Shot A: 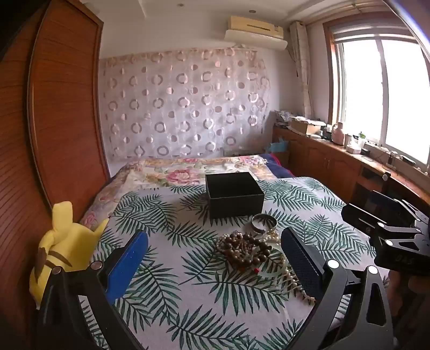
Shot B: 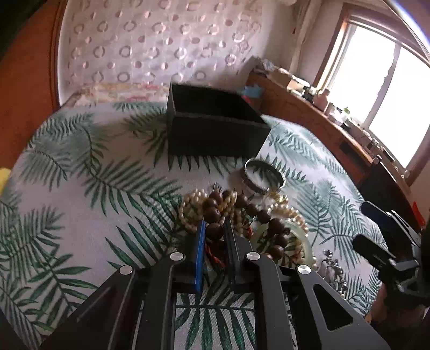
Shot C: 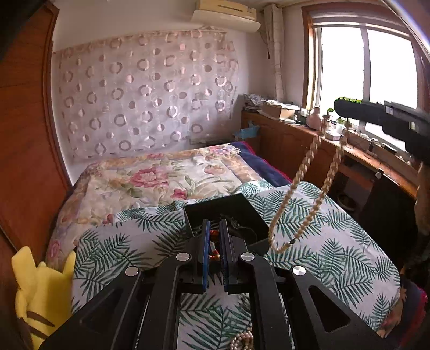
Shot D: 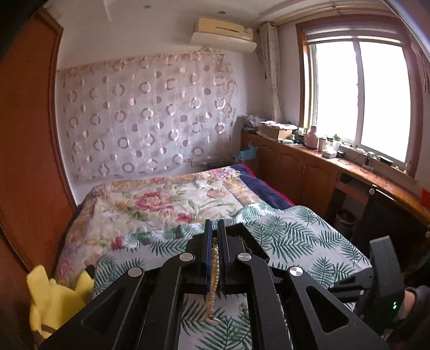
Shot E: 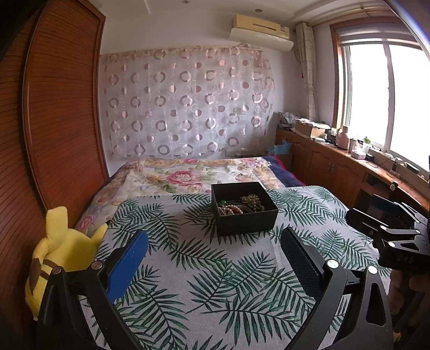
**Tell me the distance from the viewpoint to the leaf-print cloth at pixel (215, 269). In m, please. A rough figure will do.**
It's about 0.3 m away.

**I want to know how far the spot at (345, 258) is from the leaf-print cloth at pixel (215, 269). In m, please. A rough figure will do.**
My estimate is 0.3 m.

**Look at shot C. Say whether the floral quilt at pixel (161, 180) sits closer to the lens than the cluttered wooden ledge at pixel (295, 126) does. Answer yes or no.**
Yes.

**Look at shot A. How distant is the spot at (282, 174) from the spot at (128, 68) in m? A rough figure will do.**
Close to 2.2 m.

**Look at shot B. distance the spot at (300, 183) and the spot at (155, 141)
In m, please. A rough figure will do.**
I'd say 0.2 m.

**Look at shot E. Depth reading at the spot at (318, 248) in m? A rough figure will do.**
Roughly 0.3 m from the viewpoint.

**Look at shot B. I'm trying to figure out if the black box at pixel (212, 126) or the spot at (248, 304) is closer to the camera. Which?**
The spot at (248, 304) is closest.

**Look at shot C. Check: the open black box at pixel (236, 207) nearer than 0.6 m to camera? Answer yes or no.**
Yes.

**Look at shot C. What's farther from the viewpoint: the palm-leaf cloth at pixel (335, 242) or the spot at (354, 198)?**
The spot at (354, 198) lies farther out.

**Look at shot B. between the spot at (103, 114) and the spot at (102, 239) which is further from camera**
Farther: the spot at (103, 114)

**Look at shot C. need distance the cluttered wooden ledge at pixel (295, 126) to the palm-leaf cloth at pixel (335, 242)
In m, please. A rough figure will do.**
That's roughly 1.5 m.

